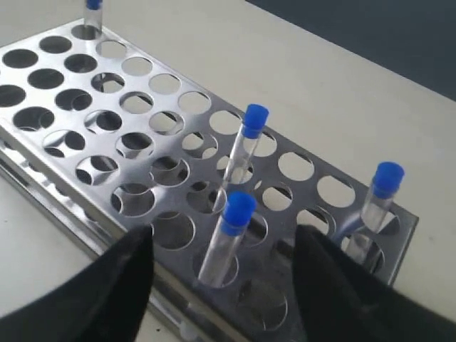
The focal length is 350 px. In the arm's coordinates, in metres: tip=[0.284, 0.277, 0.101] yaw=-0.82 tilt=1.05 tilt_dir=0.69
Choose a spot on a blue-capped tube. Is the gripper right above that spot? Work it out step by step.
Blue-capped tube: pixel (241, 204)
Where the gripper would land: (212, 288)
Error right in the picture: about 0.007 m
Error up in the picture: about 0.024 m
Picture right, in the arm's axes = (cos(yaw), sin(yaw)) = (cos(-0.82), sin(-0.82)) = (0.682, -0.731)
Picture up, in the arm's axes = (-sin(yaw), cos(yaw)) = (0.731, 0.682)
Move = error right * picture right + error up * picture up = 0.007 * (0.682, -0.731) + 0.024 * (0.731, 0.682) = (0.022, 0.011) m
Goal = tip + move = (0.284, 0.277) + (0.022, 0.011) = (0.306, 0.288) m
Distance to move = sqrt(0.022^2 + 0.011^2) = 0.025 m
Lined up (within 0.02 m)? 0.025 >= 0.02, so no
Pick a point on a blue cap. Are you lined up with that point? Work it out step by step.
Blue cap: pixel (255, 117)
Where the gripper would land: (212, 288)
Error right in the picture: about 0.016 m
Error up in the picture: about 0.078 m
Picture right, in the arm's axes = (cos(yaw), sin(yaw)) = (cos(-0.82), sin(-0.82)) = (0.682, -0.731)
Picture up, in the arm's axes = (-sin(yaw), cos(yaw)) = (0.731, 0.682)
Move = error right * picture right + error up * picture up = 0.016 * (0.682, -0.731) + 0.078 * (0.731, 0.682) = (0.068, 0.042) m
Goal = tip + move = (0.284, 0.277) + (0.068, 0.042) = (0.352, 0.319) m
Distance to move = sqrt(0.068^2 + 0.042^2) = 0.080 m
Lined up (within 0.02 m)? 0.080 >= 0.02, so no
